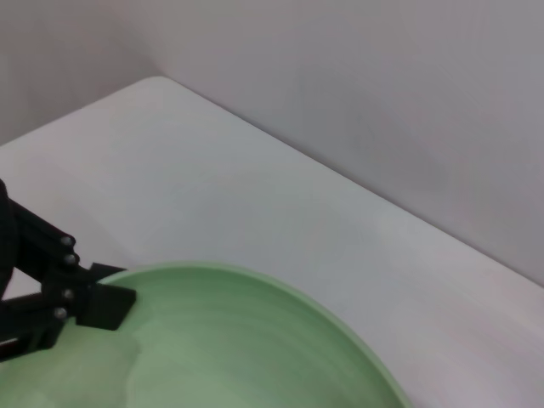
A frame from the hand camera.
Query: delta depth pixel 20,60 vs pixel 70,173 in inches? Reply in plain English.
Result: The offset in depth of pixel 20,60 relative to pixel 70,173 is 19.3 inches.
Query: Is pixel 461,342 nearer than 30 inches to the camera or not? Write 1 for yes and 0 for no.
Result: 1
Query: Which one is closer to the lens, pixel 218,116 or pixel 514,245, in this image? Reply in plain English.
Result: Of pixel 218,116 and pixel 514,245, the shallower in depth is pixel 514,245.
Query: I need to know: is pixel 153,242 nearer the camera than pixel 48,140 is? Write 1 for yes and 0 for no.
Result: 1
